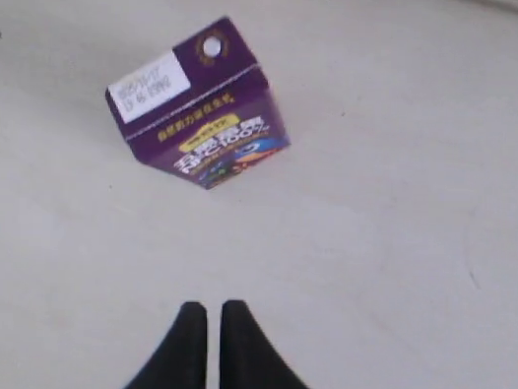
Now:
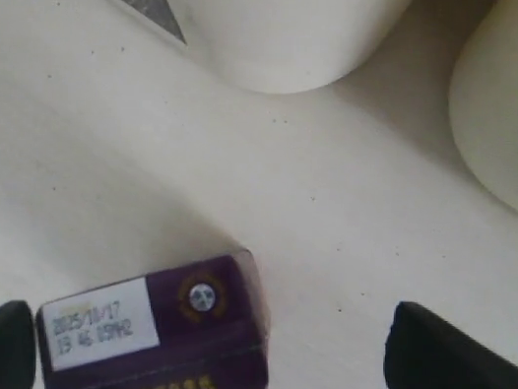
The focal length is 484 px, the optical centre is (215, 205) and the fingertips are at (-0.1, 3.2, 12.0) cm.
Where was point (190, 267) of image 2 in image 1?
[200, 32]
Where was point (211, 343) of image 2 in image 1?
[224, 73]
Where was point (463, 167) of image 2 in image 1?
out of view
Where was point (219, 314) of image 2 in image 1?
[225, 54]
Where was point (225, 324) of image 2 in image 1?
[230, 59]
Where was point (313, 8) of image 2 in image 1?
out of view
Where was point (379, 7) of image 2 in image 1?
out of view
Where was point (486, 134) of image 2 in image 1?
out of view
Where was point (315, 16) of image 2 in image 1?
out of view
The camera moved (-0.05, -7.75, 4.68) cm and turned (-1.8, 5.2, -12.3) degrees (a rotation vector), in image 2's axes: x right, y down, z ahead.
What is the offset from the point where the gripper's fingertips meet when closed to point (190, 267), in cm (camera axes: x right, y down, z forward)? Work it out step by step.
Same point in image 1: (200, 32)
Lens distortion: small
Without the rotation = (200, 32) rotated by (1.8, -5.2, 12.3) degrees = (195, 10)
Shift in y = 10 − 267 = -257 px
Pixels from centre = 10 − 205 = -195 px
Depth = (focal length × move down − pixels from centre × move ahead) / shift = (484 × (-7.75) − (-195) × 4.68) / (-257) = (-3751 − (-912.6)) / (-257) = -2838.4 / (-257) = 11.0 cm
Right of the camera = (x − centre x) × depth / focal length = (190 − 215) × 11.0 / 484 = -0.6 cm
Down from the camera = (y − centre y) × depth / focal length = (267 − 205) × 11.0 / 484 = 1.4 cm
From the fingertips = (right, down, depth) − fingertips = (-0.6, 1.4, 11.0) − (-0.1, 3.2, 12.0) = (-0.5, -1.8, -1.0) cm
Between the fingers? no
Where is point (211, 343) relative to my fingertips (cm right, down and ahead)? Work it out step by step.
Same point in image 1: (224, 73)
Lens distortion: small
Without the rotation = (224, 73) rotated by (1.8, -5.2, 12.3) degrees = (210, 57)
Shift in y = 57 − 343 = -286 px
Pixels from centre = 57 − 205 = -148 px
Depth = (focal length × move down − pixels from centre × move ahead) / shift = (484 × (-7.75) − (-148) × 4.68) / (-286) = (-3751 − (-692.64)) / (-286) = -3058.36 / (-286) = 10.7 cm
Right of the camera = (x − centre x) × depth / focal length = (211 − 215) × 10.7 / 484 = -0.1 cm
Down from the camera = (y − centre y) × depth / focal length = (343 − 205) × 10.7 / 484 = 3.1 cm
From the fingertips = (right, down, depth) − fingertips = (-0.1, 3.1, 10.7) − (-0.1, 3.2, 12.0) = (0.0, -0.1, -1.3) cm
Between the fingers? yes
